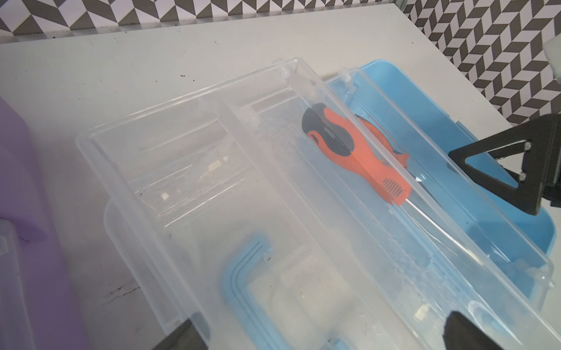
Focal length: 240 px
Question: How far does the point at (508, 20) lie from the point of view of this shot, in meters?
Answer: Roughly 0.424 meters.

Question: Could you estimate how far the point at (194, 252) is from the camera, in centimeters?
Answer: Roughly 22.1 centimeters.

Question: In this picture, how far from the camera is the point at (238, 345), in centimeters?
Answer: It's roughly 21.2 centimeters from the lens.

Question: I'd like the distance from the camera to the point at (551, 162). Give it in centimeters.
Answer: Estimated at 14.6 centimeters.

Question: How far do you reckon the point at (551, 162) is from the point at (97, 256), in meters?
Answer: Estimated: 0.353 meters.

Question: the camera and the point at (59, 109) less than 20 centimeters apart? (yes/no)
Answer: No

